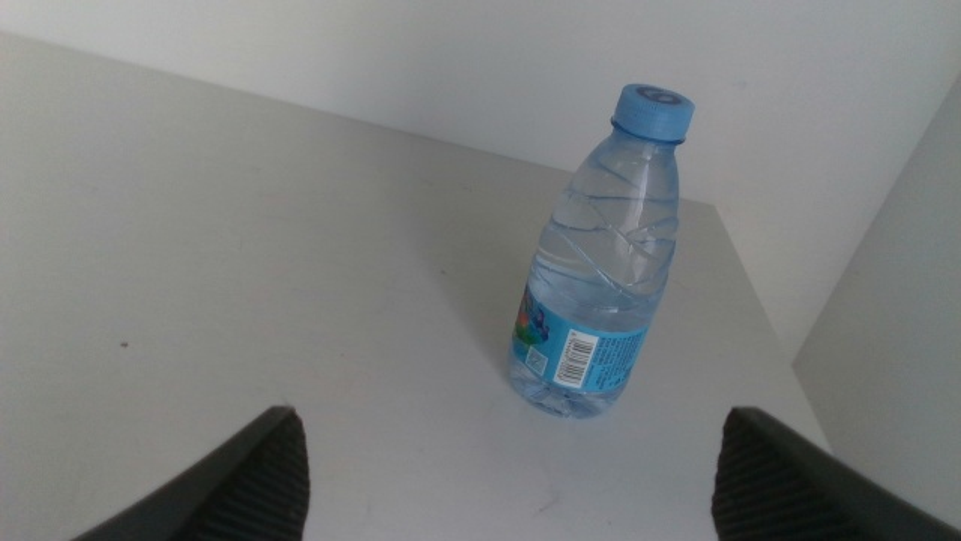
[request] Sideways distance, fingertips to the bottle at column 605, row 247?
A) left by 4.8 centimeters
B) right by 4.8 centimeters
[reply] B
